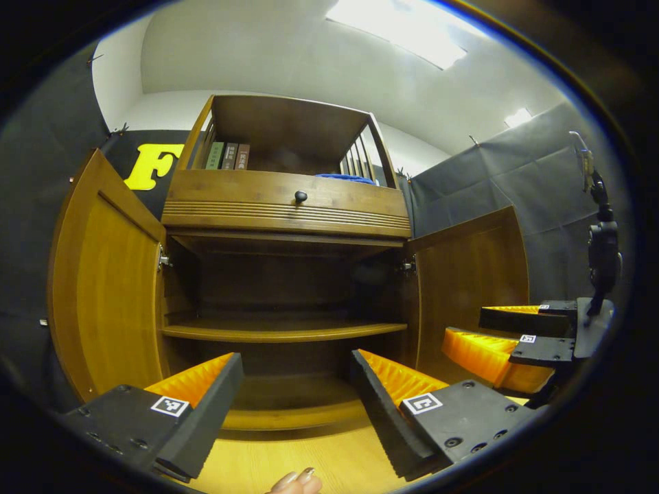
Question: I'd like the distance from the camera to pixel (351, 95). Report lengths in inches.
Answer: 65.2 in

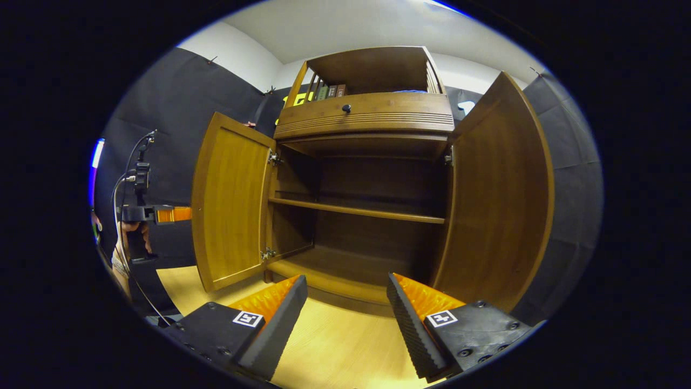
Question: I'd like the distance from the camera to pixel (325, 116). Report lengths in inches.
Answer: 18.2 in

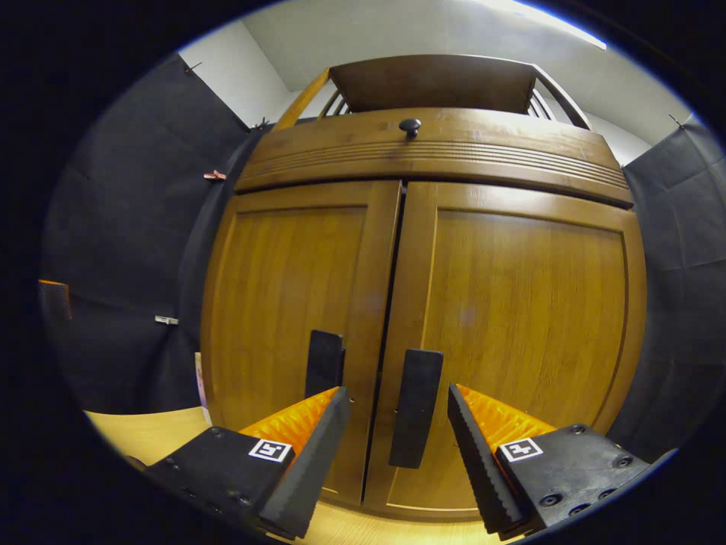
Question: I'd like the distance from the camera to pixel (450, 144). Report lengths in inches.
Answer: 9.0 in

